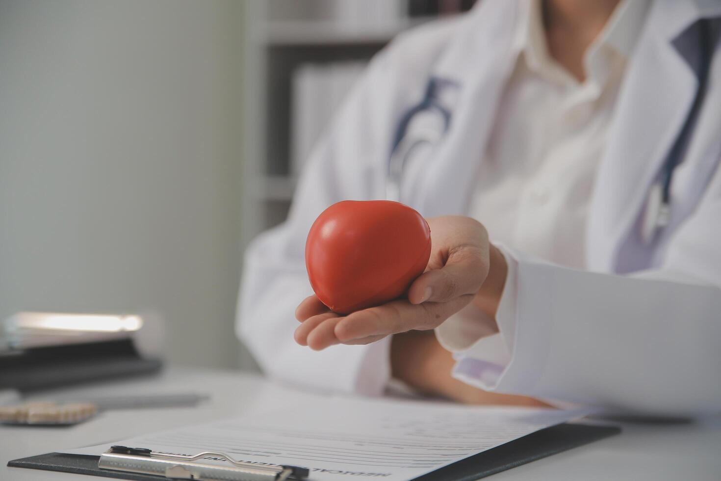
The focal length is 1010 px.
The surface at column 571, row 277 and the red foam heart at column 366, row 252 sit about 23.0 centimeters from each other.
In this photo, of the red foam heart at column 366, row 252 and the surface at column 380, row 387, the more distant one is the surface at column 380, row 387.
The surface at column 355, row 292 sits 66.5 centimeters from the camera.
In camera coordinates, the surface at column 571, row 277 has a depth of 81.6 centimeters.
Measured point to point, the surface at column 380, row 387 and the surface at column 355, row 292 are 31.3 centimeters apart.
The surface at column 654, row 378 has a depth from the camera of 82.0 centimeters.
